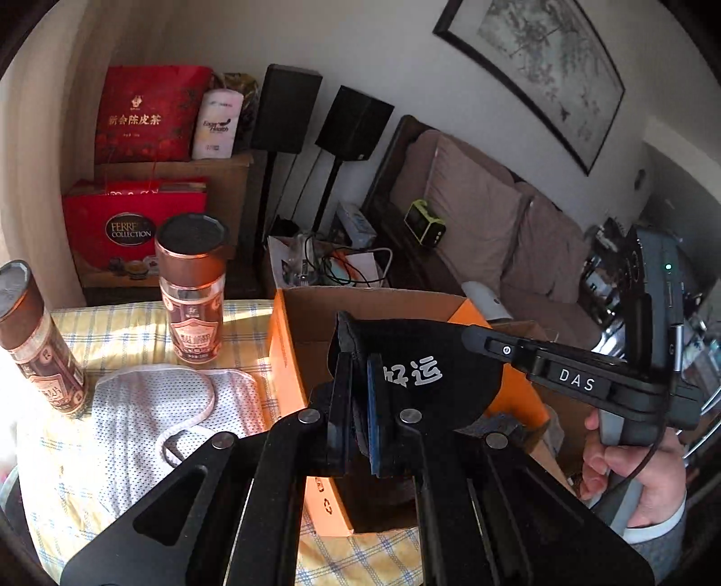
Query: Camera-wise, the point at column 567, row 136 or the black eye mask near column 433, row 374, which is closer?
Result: Going with the black eye mask near column 433, row 374.
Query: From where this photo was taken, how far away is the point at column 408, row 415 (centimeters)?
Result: The camera is 7.8 cm from the point at column 408, row 415.
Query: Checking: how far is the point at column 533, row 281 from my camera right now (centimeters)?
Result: Approximately 133.8 cm.
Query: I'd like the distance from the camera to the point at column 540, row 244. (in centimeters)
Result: Roughly 127.8 cm.
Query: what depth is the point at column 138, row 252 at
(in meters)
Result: It's 0.440 m away.
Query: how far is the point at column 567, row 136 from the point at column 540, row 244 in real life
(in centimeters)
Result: I get 78.9 cm.
